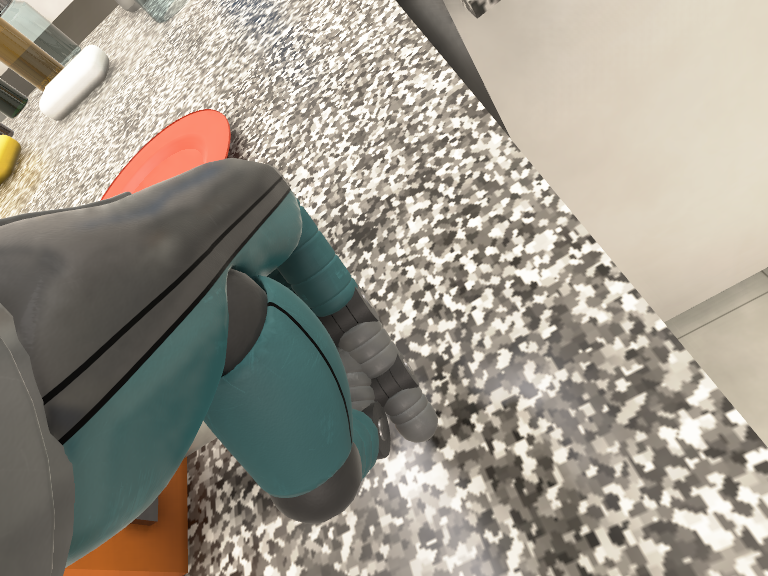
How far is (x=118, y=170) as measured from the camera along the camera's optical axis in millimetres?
554

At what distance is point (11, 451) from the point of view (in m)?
0.05

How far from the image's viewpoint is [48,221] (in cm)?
6.9

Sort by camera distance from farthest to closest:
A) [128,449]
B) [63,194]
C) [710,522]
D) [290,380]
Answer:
[63,194]
[710,522]
[290,380]
[128,449]

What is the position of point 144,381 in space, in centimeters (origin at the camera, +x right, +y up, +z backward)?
(-3.0, -1.2, -6.1)

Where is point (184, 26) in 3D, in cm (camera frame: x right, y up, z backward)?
(-28.1, 36.8, -68.5)

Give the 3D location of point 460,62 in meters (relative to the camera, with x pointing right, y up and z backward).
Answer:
(0.080, 0.235, -0.507)

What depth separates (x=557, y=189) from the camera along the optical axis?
575 millimetres

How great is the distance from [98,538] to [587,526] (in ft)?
0.48

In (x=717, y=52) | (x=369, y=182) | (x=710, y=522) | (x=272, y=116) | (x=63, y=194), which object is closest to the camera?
(x=710, y=522)

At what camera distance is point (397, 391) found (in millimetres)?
152

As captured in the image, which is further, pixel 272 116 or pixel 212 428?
pixel 272 116

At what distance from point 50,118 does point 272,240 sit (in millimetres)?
999

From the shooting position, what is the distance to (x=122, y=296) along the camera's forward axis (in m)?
0.07

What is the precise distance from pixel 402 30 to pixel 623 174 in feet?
1.18

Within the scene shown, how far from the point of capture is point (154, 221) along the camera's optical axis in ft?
0.26

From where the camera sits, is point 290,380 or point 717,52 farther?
point 717,52

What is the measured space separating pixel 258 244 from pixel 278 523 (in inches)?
6.57

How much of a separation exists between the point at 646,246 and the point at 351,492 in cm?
72.6

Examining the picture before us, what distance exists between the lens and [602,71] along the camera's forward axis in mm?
472

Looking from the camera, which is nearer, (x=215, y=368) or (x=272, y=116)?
(x=215, y=368)

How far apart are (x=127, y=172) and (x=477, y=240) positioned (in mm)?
417

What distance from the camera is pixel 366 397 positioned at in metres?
0.15
